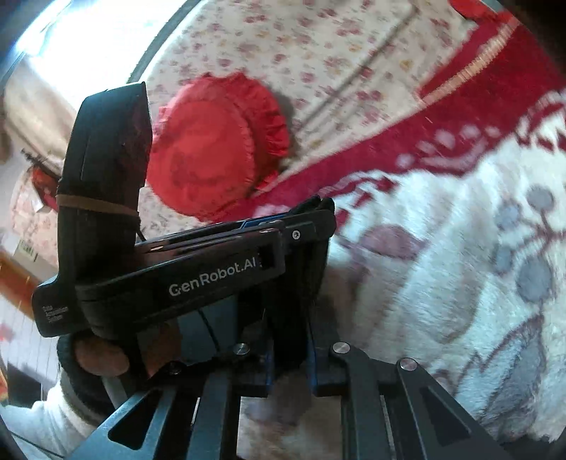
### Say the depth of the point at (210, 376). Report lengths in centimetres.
About 6.4 centimeters.

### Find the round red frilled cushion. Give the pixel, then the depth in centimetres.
(215, 149), 39.3 centimeters

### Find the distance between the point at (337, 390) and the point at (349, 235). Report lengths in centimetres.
roughly 14.3 centimeters

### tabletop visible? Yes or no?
No

